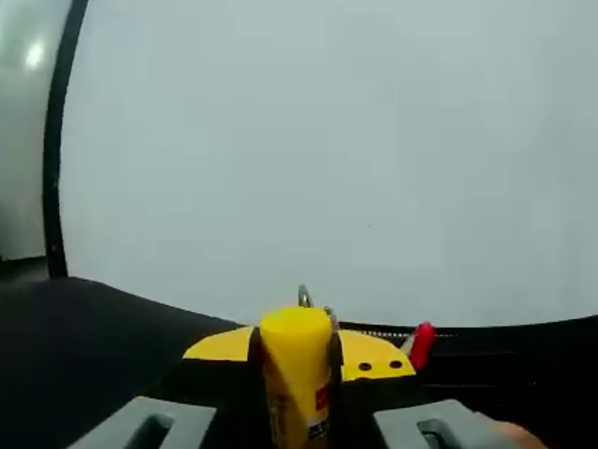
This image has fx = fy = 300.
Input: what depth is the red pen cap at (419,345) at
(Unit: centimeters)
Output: 13.5 centimeters.
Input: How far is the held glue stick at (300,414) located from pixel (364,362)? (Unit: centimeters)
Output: 4.5 centimeters.
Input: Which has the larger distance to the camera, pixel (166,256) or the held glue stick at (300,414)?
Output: Pixel (166,256).
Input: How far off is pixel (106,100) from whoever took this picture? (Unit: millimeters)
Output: 540 millimeters.
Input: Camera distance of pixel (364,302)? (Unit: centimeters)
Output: 39.7 centimeters.
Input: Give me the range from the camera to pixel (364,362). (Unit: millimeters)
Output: 88 millimeters.
